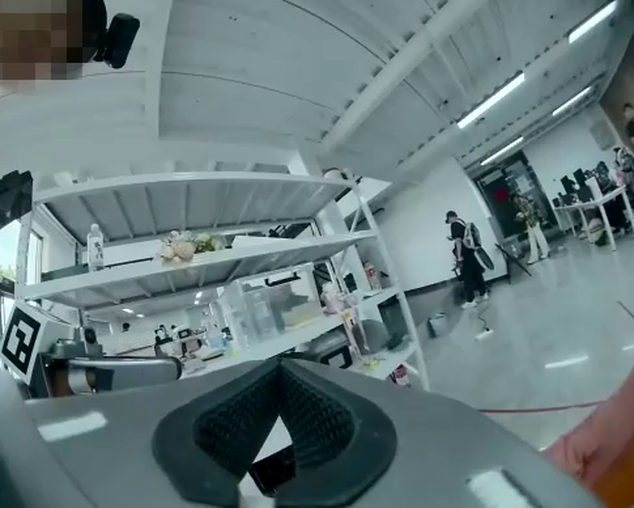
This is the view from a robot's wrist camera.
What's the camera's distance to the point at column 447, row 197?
409.7 cm
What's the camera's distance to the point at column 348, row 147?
271.2 cm
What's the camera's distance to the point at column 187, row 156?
144.6 cm
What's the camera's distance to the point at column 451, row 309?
323.1 cm
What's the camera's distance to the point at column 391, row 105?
214.1 cm
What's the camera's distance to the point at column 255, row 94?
145.4 cm
